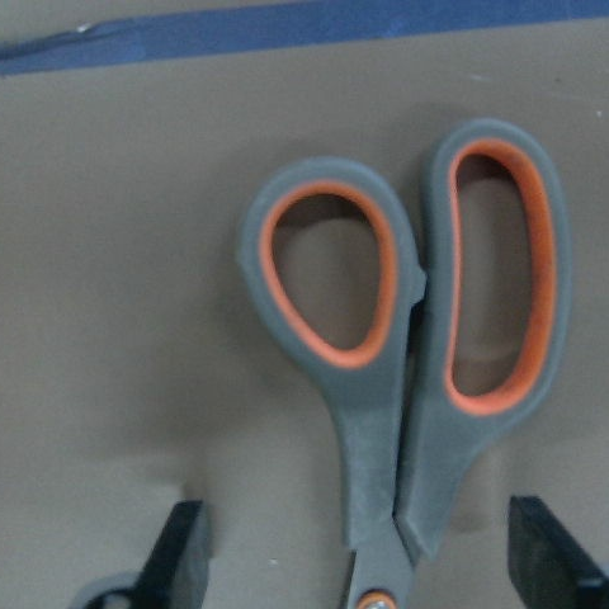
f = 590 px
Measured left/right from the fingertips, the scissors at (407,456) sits 0.4 inches to the right.
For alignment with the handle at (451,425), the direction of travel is right.
